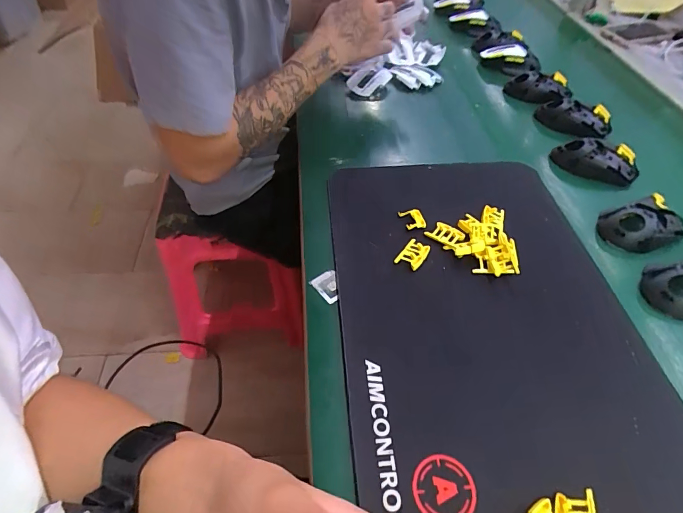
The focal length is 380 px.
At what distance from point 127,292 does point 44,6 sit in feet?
5.780

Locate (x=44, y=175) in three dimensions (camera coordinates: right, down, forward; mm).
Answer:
(-1229, -336, 1587)

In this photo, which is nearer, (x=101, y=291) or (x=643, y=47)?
(x=643, y=47)

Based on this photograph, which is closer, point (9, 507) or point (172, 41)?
point (9, 507)

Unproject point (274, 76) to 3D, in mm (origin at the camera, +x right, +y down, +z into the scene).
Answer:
(-89, -239, 509)

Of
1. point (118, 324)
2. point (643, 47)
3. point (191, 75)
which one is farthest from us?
point (118, 324)

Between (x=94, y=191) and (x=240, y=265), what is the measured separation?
2.340 feet

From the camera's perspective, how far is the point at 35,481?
25.8cm

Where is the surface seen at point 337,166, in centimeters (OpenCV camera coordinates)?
(-0.6, -13.2, 56.0)

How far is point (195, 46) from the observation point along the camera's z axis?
0.385 m

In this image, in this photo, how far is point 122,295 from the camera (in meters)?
1.153

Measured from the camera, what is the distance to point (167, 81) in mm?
402

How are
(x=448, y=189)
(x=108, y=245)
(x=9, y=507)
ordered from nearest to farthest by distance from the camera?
(x=9, y=507)
(x=448, y=189)
(x=108, y=245)

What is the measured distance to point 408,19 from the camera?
24.05 inches

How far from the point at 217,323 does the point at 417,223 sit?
0.706 meters

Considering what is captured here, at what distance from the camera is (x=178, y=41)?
14.68 inches

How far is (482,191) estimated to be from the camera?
23.37 inches

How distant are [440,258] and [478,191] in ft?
0.666

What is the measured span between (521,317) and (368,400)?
23.0cm

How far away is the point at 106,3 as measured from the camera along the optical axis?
0.385 metres

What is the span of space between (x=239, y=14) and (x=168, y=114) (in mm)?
133

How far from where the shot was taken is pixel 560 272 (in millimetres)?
459

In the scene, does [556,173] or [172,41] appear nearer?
[172,41]
